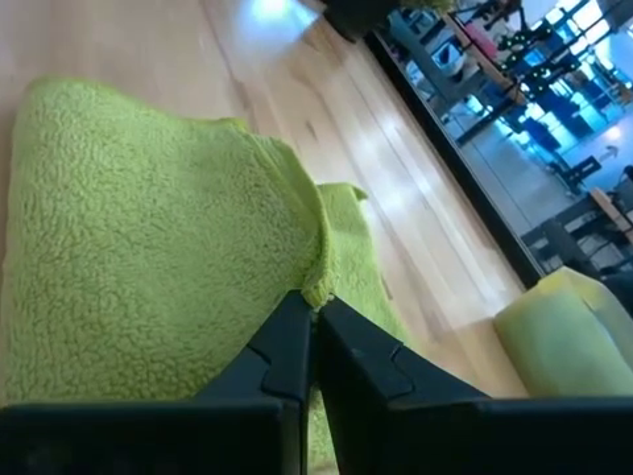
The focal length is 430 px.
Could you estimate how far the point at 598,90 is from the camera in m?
3.166

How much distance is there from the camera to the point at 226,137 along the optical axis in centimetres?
19.3

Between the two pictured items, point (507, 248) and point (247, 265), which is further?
point (507, 248)

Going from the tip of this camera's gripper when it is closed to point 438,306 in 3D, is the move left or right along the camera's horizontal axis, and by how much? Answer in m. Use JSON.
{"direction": "right", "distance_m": 0.088}

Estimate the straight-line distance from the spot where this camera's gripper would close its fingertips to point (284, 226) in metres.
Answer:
0.060

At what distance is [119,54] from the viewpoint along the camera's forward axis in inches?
9.37

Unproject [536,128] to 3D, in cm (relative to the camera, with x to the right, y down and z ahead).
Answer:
(156.1, -77.8, 318.6)

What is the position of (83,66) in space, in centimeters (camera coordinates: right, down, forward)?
(-12.1, -8.9, 21.2)

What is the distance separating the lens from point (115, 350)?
4.66 inches

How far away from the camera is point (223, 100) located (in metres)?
0.287

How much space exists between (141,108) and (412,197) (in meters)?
0.297

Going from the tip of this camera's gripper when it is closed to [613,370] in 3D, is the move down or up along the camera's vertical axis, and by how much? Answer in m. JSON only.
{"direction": "down", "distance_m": 0.071}

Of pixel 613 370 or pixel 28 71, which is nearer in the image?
pixel 28 71

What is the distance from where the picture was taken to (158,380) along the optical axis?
0.393ft

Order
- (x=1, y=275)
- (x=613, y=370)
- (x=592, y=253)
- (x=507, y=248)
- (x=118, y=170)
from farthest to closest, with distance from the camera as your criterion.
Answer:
(x=592, y=253), (x=507, y=248), (x=613, y=370), (x=118, y=170), (x=1, y=275)

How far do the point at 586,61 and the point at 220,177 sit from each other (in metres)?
3.782

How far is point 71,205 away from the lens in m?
0.137

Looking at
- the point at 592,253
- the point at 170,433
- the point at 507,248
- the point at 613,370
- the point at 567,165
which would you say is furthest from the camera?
the point at 567,165

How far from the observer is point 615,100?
10.428 ft

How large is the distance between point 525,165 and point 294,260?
343.0cm

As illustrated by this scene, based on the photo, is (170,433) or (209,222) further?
(209,222)

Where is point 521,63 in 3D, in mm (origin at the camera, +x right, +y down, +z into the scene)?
(1517, -1290, 3304)

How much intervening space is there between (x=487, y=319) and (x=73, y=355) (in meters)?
0.337

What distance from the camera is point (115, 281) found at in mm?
131

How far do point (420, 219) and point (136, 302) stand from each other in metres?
0.316

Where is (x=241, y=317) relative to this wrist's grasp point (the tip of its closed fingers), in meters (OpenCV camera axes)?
(-0.026, 0.008, 0.032)

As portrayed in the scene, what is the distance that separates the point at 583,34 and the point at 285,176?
12.545 ft
